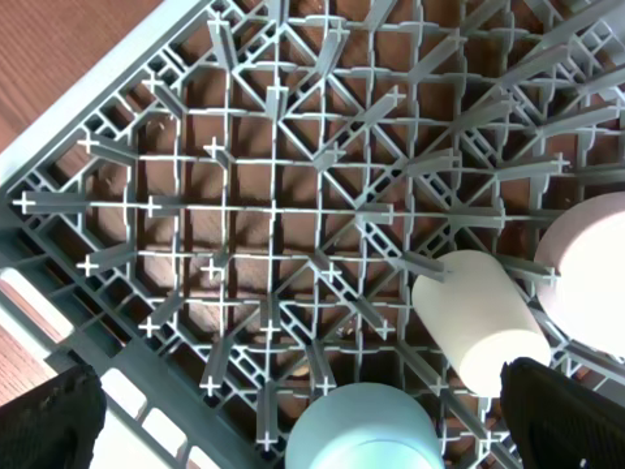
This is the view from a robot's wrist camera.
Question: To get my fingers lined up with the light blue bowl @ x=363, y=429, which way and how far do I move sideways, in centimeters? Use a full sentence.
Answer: I need to move sideways to line up with the light blue bowl @ x=363, y=429, and the move is 4.5 cm right.

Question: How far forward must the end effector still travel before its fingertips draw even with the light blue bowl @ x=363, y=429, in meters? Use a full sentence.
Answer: The forward distance from the fingertips along the approach axis to the light blue bowl @ x=363, y=429 is 0.124 m.

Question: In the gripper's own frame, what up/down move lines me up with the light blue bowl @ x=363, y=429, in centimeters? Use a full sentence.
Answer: In the end effector's frame, the vertical correction needed to align with the light blue bowl @ x=363, y=429 is 16.6 cm down.

